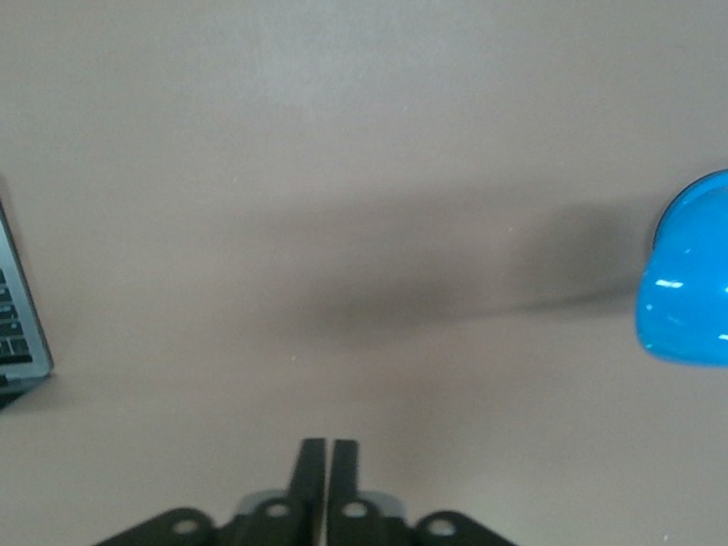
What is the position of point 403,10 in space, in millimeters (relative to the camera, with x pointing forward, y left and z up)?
(453, -34, 227)

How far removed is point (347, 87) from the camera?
471 millimetres

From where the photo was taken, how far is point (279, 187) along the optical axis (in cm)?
49.6

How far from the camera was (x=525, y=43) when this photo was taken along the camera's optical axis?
462 mm

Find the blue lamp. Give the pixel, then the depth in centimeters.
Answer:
(721,273), 29.0 centimeters

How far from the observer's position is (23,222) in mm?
503

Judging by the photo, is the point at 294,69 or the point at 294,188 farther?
the point at 294,188

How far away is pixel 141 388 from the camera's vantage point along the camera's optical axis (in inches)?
21.92

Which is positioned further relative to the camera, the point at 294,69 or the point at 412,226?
the point at 412,226

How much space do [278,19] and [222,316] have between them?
0.28m

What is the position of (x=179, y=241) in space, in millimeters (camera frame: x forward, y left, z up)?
(510, 180, 31)

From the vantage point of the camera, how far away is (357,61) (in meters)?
0.47

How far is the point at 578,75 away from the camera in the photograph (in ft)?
1.54

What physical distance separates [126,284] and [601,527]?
1.998 feet

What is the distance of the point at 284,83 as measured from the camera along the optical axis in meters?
0.47

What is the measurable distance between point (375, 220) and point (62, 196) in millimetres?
298

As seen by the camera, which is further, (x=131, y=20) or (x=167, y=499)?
(x=167, y=499)

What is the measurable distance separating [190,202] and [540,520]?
1.758 ft
